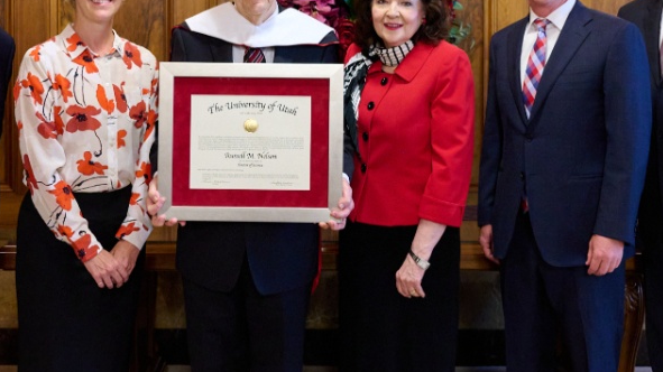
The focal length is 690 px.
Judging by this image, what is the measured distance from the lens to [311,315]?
3.23 m

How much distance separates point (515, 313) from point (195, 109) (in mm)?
1134

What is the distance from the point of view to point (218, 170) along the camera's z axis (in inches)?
66.1

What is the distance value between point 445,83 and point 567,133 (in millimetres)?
408

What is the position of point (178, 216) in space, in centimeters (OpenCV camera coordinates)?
(-37, 7, 168)

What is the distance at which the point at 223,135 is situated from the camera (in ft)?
5.48

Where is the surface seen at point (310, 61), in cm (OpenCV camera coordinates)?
(-6, -32, 177)

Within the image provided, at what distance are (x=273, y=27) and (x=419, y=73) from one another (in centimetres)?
41

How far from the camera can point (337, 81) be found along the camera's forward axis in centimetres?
167

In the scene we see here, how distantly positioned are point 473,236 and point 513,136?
547 millimetres

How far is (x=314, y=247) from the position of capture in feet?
6.04

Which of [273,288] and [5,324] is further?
[5,324]

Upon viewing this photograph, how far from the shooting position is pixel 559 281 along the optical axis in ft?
6.66

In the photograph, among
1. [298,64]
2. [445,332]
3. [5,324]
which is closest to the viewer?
[298,64]

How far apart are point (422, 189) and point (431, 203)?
0.22 feet

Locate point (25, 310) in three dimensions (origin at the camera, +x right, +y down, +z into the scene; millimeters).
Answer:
(-837, 341, 1872)

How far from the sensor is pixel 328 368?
3.21 m

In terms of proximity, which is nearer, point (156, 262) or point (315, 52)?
point (315, 52)

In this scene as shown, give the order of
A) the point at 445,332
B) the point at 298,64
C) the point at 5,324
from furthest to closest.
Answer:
the point at 5,324
the point at 445,332
the point at 298,64

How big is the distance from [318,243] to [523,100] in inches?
29.0

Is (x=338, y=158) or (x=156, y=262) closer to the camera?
(x=338, y=158)

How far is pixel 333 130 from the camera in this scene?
1.68m

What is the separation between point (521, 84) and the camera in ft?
6.72
